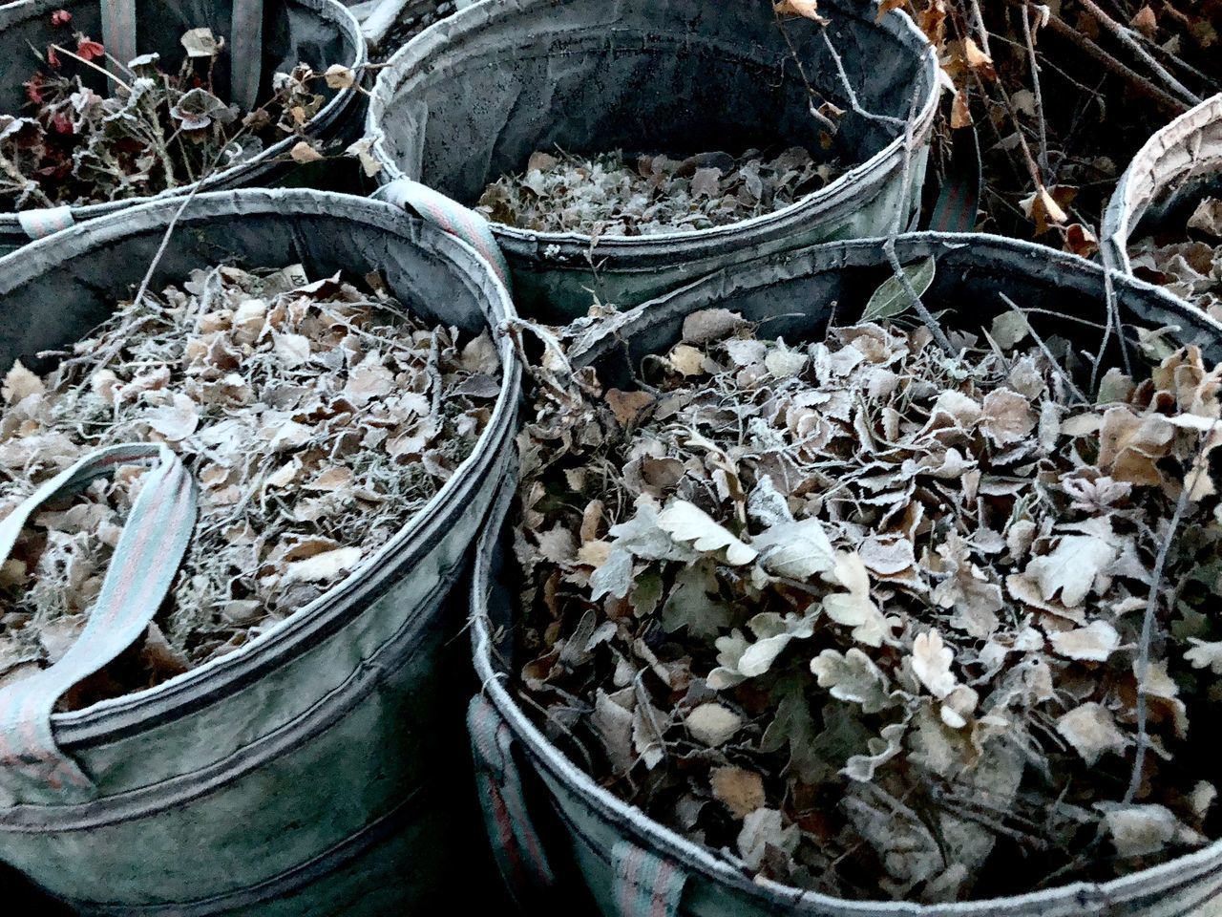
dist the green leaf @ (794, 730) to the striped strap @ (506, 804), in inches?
8
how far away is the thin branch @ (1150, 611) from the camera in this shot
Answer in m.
0.78
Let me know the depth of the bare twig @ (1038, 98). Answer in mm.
1362
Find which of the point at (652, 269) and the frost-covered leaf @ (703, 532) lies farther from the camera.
point at (652, 269)
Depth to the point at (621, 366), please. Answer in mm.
1057
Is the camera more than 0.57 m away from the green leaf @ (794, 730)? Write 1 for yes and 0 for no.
1
